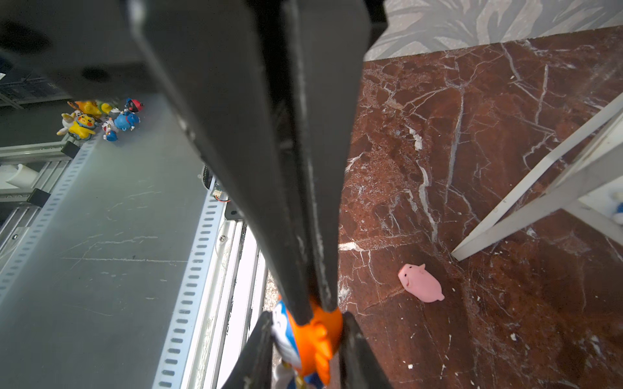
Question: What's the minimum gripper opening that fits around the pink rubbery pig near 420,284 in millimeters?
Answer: 31 mm

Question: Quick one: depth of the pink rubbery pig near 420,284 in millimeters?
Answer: 255 mm

